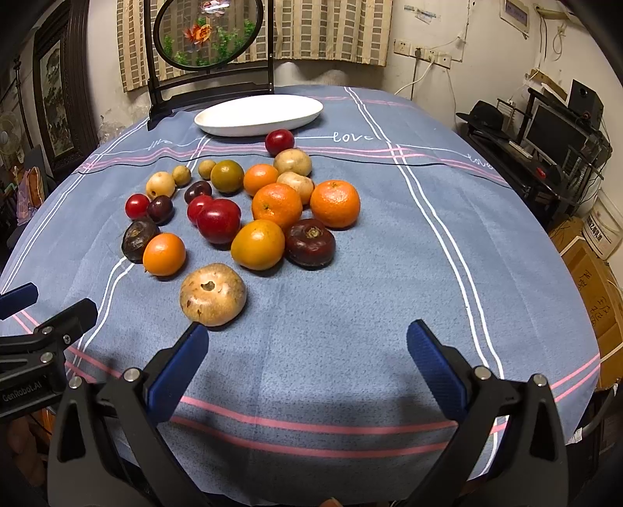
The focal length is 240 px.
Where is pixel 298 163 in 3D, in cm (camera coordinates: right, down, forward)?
(-1.2, -10.4, 25.8)

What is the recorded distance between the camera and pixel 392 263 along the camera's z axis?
191 mm

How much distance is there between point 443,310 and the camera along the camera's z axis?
0.158 meters

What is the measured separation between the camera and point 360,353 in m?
0.140

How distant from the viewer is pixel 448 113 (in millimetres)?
1041

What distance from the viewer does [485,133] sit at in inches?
31.64

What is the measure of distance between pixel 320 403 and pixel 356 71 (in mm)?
1342

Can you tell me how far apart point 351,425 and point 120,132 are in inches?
70.86

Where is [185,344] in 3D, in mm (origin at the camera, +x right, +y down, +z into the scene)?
(-50, 37, 84)

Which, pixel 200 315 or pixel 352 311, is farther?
pixel 352 311

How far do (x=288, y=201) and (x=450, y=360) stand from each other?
6.45 inches

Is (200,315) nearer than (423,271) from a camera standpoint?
Yes

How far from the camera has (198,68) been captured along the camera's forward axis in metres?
0.442

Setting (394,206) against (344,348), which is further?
(394,206)

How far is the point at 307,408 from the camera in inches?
4.42

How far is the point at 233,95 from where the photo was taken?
0.522m

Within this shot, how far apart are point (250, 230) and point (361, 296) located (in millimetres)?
94
